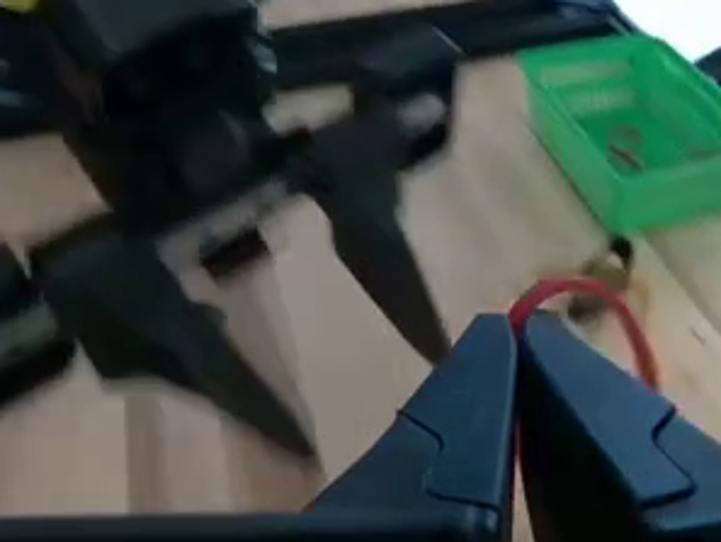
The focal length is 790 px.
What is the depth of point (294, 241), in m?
0.48
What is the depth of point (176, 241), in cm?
23.6
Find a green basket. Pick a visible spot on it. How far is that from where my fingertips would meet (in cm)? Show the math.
Where the fingertips would meet: at (523, 346), depth ≈ 10.9 cm
Green basket: at (661, 149), depth ≈ 55.7 cm
Ahead = object depth − fingertip depth = 55.7 − 10.9 = 44.8 cm
Right of the fingertips ≈ 14.1 cm
Down from the fingertips ≈ -6.2 cm
Straight-line distance = √(ahead² + right² + down²) = √(44.8² + 14.1² + (-6.2)²) = 47.4 cm
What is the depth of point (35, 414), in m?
0.39
